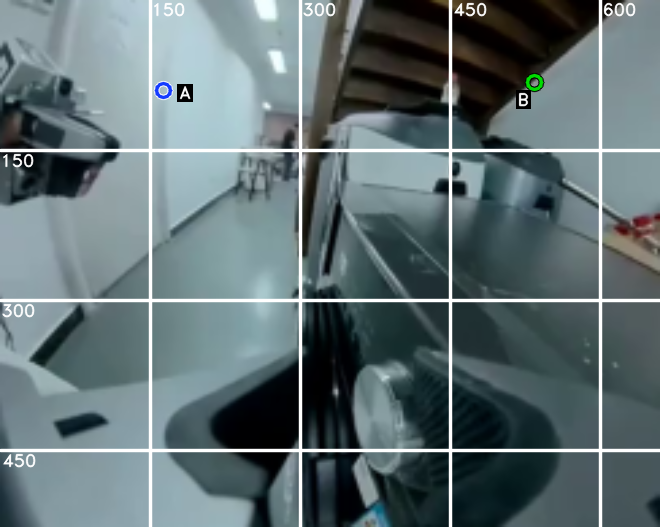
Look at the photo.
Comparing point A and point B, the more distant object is point A.
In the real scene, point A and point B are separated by 2600 millimeters, point to point.
